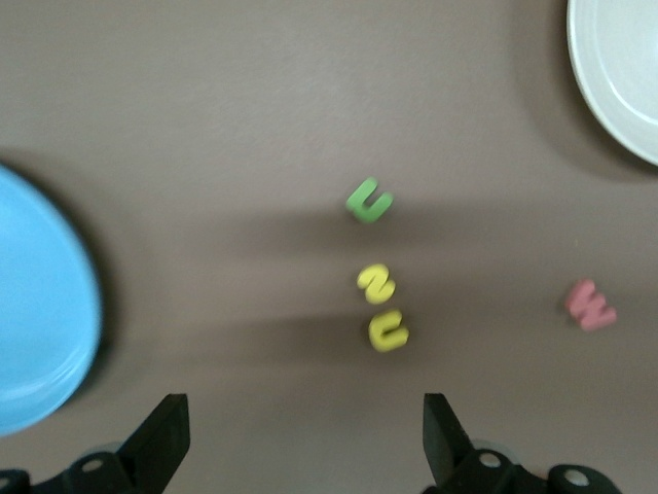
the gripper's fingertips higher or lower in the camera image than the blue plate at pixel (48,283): lower
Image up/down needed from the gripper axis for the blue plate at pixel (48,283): up
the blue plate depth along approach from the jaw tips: 0.109m
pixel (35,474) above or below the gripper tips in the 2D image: below
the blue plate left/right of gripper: left
